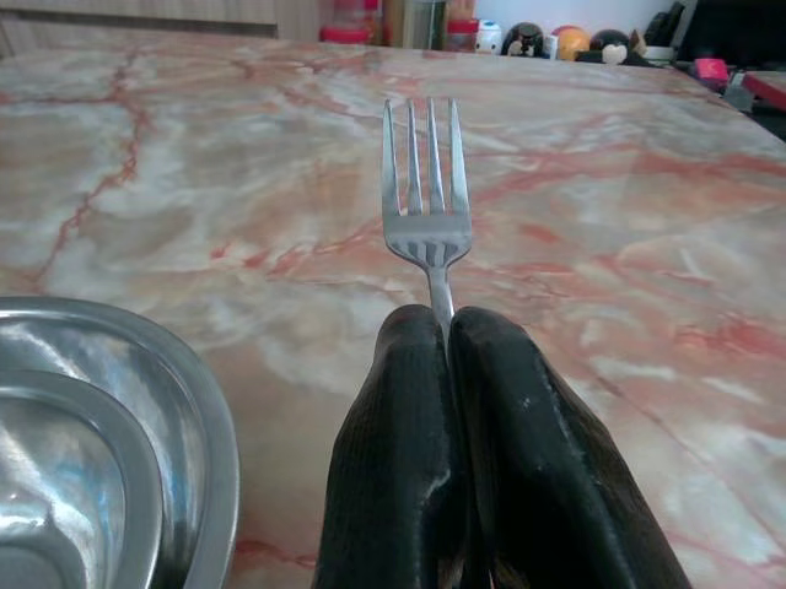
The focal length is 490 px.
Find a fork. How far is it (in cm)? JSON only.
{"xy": [428, 231], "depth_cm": 13.1}
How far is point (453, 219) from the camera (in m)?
0.13
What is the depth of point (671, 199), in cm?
36.0
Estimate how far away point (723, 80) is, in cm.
105.8
